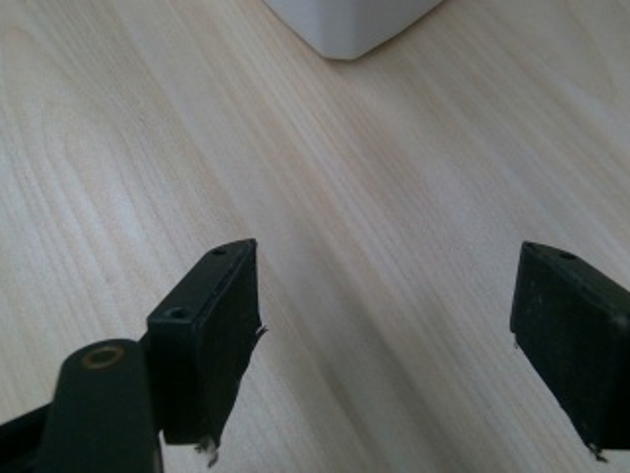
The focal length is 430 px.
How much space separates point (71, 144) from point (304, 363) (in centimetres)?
11.0

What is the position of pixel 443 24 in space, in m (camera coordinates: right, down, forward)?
(0.048, -0.079, 0.157)

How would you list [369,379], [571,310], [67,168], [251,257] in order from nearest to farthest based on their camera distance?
1. [571,310]
2. [251,257]
3. [369,379]
4. [67,168]

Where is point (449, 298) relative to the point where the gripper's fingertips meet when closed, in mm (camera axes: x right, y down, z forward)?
(27, 13, 23)

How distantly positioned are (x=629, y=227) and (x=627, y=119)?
40 millimetres

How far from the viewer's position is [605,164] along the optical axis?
0.141 meters

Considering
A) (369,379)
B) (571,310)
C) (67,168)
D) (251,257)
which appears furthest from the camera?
(67,168)

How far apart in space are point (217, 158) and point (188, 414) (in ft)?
0.324

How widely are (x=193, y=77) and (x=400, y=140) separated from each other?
0.078 m

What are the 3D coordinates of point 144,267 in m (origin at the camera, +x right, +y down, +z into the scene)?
(-0.055, 0.010, 0.143)

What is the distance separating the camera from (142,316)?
140 mm

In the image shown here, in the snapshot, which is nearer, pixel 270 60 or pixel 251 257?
pixel 251 257

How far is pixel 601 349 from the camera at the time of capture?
0.212ft

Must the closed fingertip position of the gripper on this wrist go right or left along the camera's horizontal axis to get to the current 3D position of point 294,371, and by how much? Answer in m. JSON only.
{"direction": "left", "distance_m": 0.023}

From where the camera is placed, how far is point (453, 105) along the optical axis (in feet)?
0.491

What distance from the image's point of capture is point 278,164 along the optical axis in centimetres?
14.8

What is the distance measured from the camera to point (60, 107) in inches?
6.24

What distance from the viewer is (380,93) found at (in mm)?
152

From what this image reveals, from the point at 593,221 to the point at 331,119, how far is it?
0.096 m

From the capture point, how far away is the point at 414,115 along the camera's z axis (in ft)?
0.491

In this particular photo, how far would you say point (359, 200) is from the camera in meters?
0.144

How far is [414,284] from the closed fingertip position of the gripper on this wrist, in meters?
0.031

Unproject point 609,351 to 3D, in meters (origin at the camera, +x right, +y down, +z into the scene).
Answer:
(0.046, 0.018, 0.063)

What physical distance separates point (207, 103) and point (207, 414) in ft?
0.382

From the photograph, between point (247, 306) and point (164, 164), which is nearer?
point (247, 306)

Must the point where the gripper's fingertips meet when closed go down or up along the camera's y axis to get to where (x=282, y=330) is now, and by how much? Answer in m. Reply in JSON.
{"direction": "down", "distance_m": 0.023}

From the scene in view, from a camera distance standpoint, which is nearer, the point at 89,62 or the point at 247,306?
the point at 247,306
